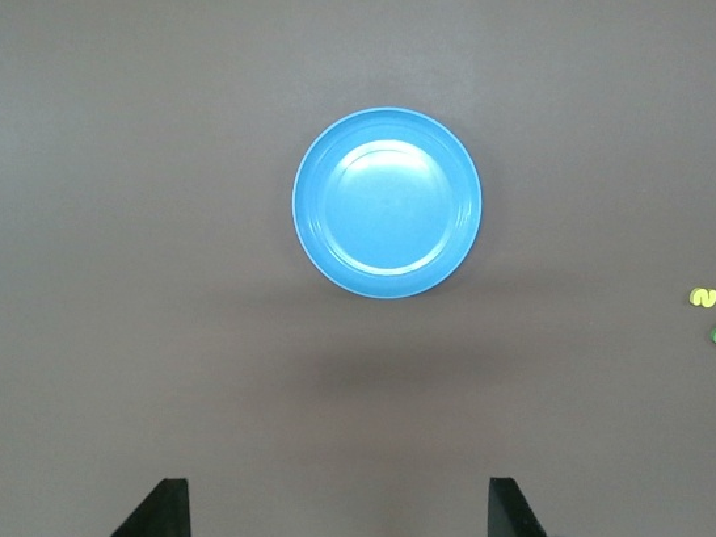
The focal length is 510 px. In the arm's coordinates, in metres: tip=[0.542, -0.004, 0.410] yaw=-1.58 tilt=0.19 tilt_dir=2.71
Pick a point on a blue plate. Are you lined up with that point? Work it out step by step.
Blue plate: pixel (387, 196)
Going straight down, the gripper lands at: (391, 258)
Gap right in the image ~ -0.004 m
Gap up in the image ~ 0.066 m
Image right, in the arm's axes = (cos(yaw), sin(yaw)) = (cos(-1.58), sin(-1.58)) = (-0.009, -1.000)
Image up, in the arm's axes = (-sin(yaw), cos(yaw)) = (1.000, -0.009)
Move = gap right * image right + gap up * image up = -0.004 * (-0.009, -1.000) + 0.066 * (1.000, -0.009) = (0.066, 0.003) m
Target = tip + move = (0.542, -0.004) + (0.066, 0.003) = (0.608, -0.001) m
Length of the move = sqrt(0.066**2 + 0.003**2) = 0.066 m
Lined up (within 0.02 m)? 0.066 >= 0.02, so no
